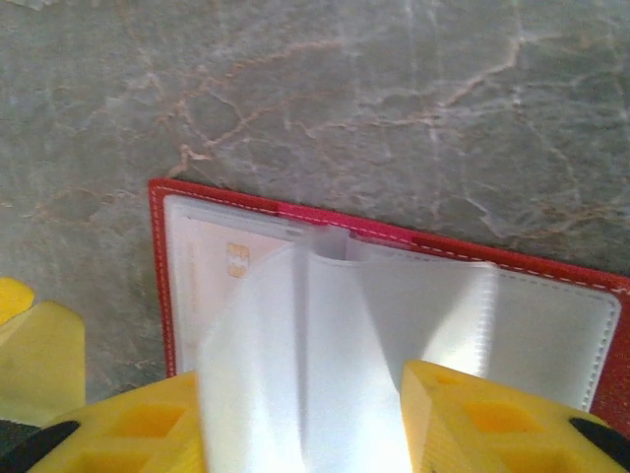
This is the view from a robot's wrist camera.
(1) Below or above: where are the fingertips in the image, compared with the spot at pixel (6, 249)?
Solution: Below.
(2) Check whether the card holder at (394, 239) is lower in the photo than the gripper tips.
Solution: Nope.
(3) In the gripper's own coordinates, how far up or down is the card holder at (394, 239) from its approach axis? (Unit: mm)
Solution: up 26
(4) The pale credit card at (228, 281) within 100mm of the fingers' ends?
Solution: Yep.
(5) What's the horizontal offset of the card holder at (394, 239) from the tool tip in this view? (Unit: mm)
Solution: right 20
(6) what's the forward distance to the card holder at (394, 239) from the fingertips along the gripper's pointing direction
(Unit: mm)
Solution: 23
